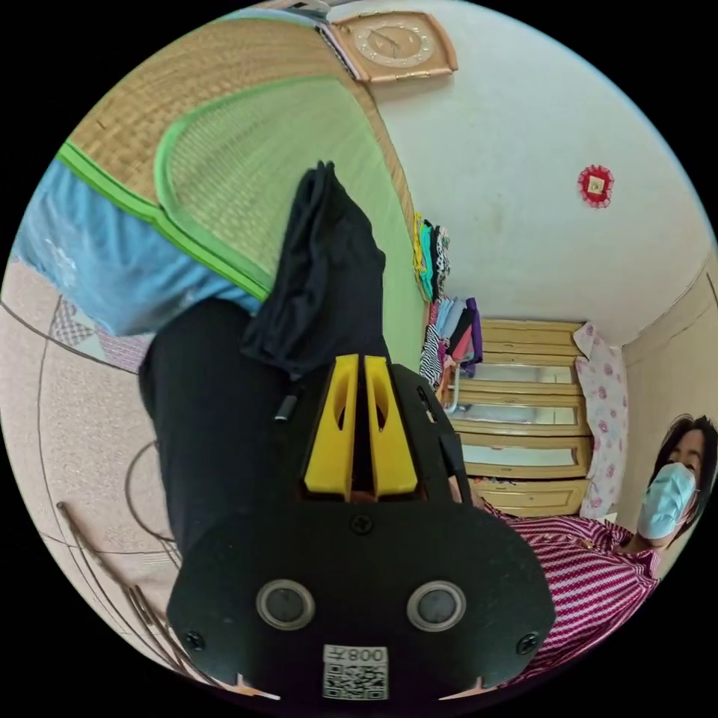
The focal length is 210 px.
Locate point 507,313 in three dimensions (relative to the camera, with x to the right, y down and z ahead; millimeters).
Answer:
(1629, -597, 1975)

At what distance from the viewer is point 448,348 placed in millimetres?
1710

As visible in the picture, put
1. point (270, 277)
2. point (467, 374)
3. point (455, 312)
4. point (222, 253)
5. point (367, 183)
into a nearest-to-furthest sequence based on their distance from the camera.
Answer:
point (222, 253), point (270, 277), point (367, 183), point (455, 312), point (467, 374)

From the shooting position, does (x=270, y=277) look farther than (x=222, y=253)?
Yes

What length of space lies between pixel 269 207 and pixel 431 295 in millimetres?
1206

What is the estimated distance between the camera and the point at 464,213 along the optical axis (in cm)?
103.6

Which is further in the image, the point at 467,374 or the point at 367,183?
the point at 467,374

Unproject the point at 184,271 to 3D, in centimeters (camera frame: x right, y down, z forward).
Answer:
(-18.6, -10.0, 15.9)

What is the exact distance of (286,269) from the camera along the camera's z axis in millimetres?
234

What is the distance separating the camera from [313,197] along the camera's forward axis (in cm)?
24.4

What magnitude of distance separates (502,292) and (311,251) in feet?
6.881

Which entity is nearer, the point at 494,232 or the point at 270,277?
the point at 270,277

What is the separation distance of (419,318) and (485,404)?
4.246ft

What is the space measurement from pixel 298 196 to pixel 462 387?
2.208 metres

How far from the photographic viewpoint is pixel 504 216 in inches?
37.41

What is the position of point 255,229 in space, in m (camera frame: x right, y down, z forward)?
(-0.128, -0.165, 0.203)

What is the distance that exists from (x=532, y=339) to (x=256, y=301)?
101.72 inches

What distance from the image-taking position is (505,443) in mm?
1732

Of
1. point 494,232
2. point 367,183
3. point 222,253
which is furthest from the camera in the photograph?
point 494,232

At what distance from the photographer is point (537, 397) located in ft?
5.647

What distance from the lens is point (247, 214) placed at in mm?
188

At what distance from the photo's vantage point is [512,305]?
182.1cm

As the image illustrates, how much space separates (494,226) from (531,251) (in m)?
0.401
